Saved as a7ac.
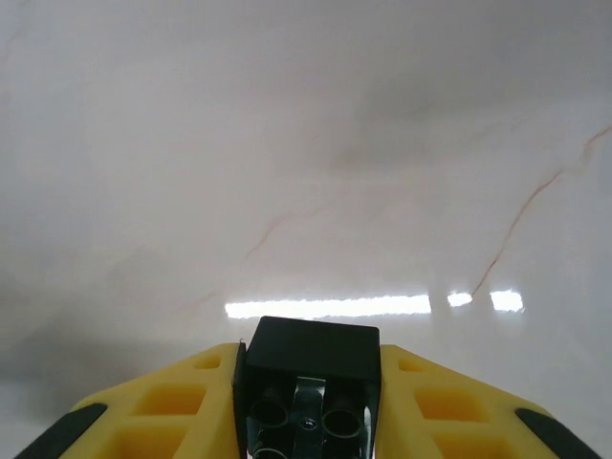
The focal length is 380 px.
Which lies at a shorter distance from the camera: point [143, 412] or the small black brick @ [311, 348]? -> Point [143, 412] sits closer.
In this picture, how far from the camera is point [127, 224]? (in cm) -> About 21.4 centimetres from the camera.
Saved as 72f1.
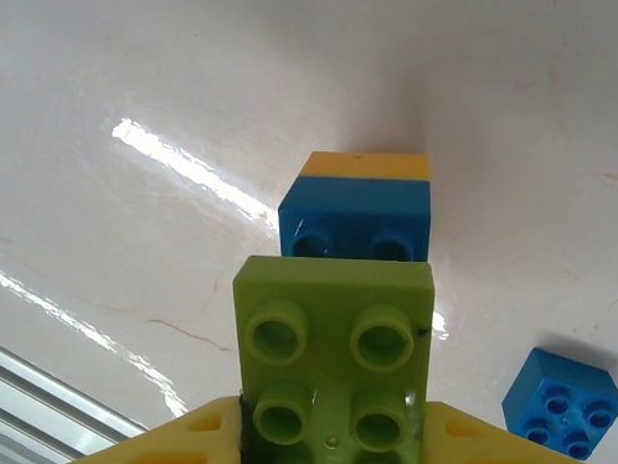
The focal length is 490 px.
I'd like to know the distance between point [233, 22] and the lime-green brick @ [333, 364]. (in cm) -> About 13.2 centimetres.
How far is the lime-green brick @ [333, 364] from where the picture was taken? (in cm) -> It's 7.7 centimetres away.
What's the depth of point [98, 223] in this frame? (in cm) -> 20.8 centimetres from the camera.
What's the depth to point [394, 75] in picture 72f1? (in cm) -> Estimated at 16.3 centimetres.
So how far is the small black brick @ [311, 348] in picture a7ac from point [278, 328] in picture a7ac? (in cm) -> Somewhere around 1.0 centimetres.
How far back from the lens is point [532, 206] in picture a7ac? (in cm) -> It's 16.3 centimetres away.
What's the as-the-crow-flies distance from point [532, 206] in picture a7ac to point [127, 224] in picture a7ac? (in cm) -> Roughly 20.7 centimetres in a straight line.
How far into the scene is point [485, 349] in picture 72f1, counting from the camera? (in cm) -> Depth: 19.2 centimetres.
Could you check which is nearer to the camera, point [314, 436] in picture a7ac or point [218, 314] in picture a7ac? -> It looks like point [314, 436] in picture a7ac is nearer.
